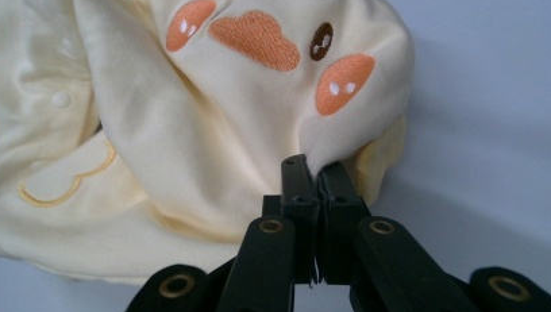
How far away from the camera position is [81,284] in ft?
0.610

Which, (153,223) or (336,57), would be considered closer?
(336,57)

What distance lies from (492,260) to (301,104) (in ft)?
0.329

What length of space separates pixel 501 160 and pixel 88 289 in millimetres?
240

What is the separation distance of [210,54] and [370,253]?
0.103m

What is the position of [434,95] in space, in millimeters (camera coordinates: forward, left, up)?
(155, -85, 32)

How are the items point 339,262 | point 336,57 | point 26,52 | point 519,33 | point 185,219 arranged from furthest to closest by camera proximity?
point 26,52, point 519,33, point 185,219, point 336,57, point 339,262

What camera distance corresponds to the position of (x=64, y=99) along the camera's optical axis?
0.191 meters

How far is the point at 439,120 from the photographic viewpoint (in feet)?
0.484

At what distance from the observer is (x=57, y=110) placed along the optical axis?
0.193m

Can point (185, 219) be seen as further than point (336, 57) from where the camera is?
Yes

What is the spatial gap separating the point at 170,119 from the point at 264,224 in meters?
0.092

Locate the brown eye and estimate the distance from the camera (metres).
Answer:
(320, 41), 0.107 metres

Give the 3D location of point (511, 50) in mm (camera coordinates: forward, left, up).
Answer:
(150, -123, 55)

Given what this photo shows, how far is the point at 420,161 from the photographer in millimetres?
142

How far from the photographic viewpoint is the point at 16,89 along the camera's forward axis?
0.194 m

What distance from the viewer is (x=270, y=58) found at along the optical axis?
0.115 m

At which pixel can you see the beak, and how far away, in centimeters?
(255, 39), 11.6 centimeters

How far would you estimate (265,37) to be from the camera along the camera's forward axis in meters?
0.114

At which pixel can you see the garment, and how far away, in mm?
(197, 145), 136 mm
